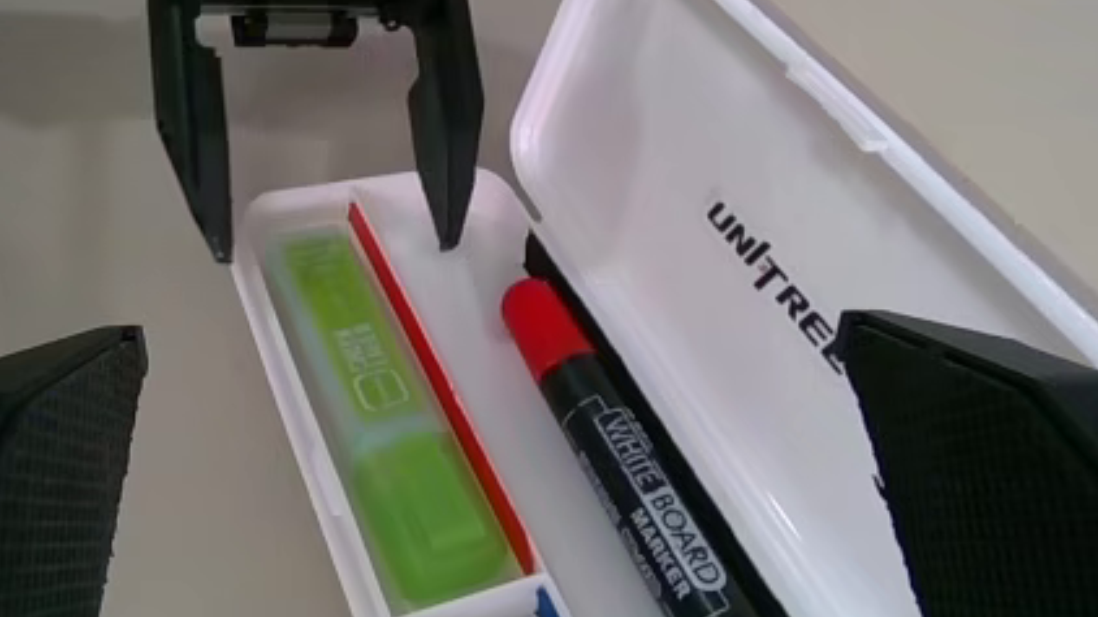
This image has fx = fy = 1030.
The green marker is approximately 25 mm in width.
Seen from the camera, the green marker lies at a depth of 212 mm.
